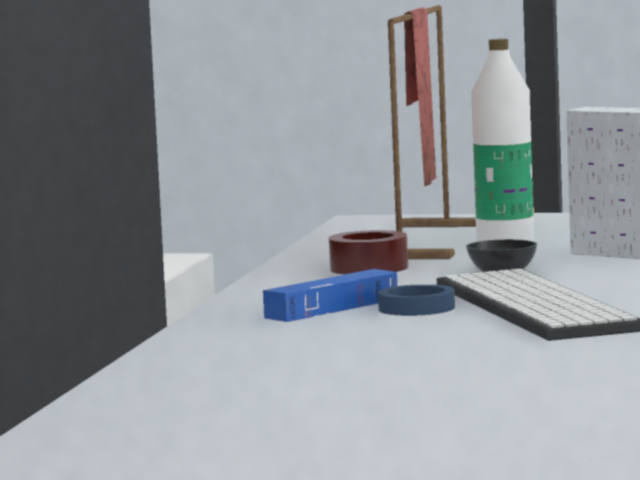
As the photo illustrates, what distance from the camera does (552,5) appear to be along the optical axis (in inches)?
193.29

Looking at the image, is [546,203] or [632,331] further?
[546,203]

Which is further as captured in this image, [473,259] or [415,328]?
[473,259]

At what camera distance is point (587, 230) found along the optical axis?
139.99 inches

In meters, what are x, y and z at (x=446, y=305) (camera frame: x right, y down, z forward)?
(0.165, 0.085, 3.157)

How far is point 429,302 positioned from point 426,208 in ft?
11.41

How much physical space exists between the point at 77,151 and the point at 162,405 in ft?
3.77

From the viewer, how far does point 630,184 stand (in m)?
3.50

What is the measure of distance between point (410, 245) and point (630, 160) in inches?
16.13

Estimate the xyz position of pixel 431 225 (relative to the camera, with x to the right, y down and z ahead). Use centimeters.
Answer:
(18.0, -2.3, 391.0)

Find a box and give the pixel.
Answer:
[326, 295]

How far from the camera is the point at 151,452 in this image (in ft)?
8.05

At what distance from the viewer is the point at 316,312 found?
10.396 ft

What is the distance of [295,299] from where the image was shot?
3.14 metres

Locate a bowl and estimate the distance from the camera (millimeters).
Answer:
(501,254), 3389 millimeters

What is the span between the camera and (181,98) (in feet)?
23.25

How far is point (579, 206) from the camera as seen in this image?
11.675 ft

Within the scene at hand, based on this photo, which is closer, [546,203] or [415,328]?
[415,328]

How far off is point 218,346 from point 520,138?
841mm
